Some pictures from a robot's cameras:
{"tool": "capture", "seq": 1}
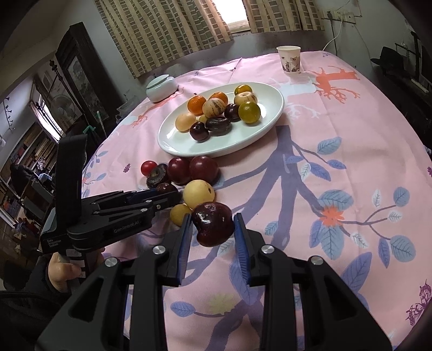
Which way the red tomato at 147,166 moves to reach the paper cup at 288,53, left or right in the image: right.
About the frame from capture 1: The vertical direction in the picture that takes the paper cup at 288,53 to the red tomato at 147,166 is down.
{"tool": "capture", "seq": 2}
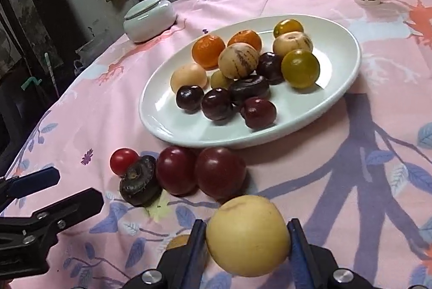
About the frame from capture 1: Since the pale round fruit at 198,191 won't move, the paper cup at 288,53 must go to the left in the image to meet it.
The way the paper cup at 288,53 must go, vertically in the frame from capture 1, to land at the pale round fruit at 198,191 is down.
